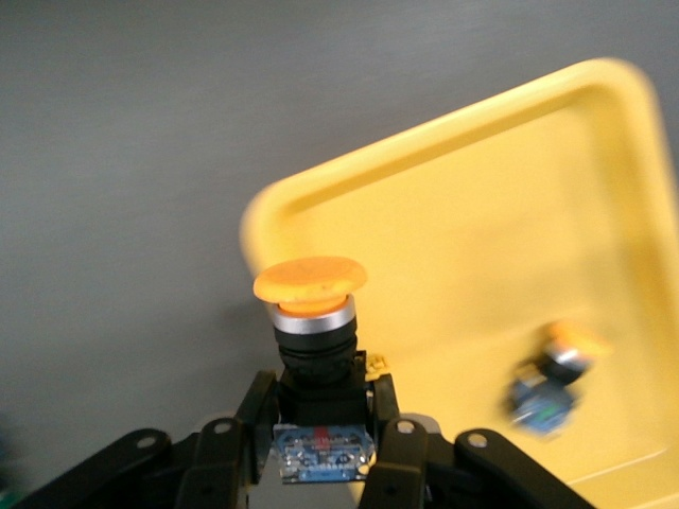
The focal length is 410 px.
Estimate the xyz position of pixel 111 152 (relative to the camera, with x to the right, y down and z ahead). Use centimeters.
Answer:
(-15.9, -7.2, 28.0)

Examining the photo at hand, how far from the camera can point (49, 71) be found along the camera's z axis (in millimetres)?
270

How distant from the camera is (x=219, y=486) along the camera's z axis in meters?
0.088

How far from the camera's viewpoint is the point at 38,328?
1.007 feet

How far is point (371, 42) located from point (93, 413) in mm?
345

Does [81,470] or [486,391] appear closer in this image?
[81,470]

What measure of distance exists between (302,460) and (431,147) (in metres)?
0.193

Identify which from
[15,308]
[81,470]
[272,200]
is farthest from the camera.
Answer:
[15,308]

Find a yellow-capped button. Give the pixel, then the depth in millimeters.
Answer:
(314, 317), 130 millimeters

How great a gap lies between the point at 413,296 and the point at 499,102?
139mm

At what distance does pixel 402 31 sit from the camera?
10.41 inches

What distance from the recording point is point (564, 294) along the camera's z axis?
298mm

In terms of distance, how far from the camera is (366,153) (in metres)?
0.251

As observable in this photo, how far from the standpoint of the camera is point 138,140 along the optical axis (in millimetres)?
279

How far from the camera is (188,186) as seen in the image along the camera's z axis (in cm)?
28.5

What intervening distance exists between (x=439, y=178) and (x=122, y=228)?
8.91 inches

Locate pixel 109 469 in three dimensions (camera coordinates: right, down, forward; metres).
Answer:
(-0.058, 0.053, 0.101)
